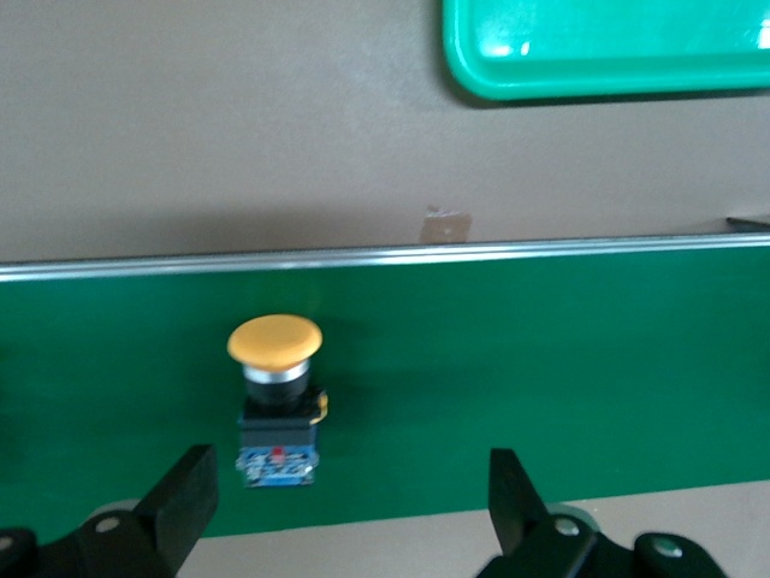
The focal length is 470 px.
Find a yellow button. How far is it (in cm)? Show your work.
Position in the image: (273, 343)
Edges: (227, 343), (320, 343)
Span in the image = 320 - 227 = 93 px
Physical span: about 3.9 cm
Depth = focal length * physical span / span in the image = 470 * 3.9 / 93 = 19.7 cm
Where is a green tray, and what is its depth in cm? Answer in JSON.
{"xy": [511, 48], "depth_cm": 25.9}
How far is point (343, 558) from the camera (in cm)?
35.2
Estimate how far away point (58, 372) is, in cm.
21.6
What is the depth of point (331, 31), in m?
0.248
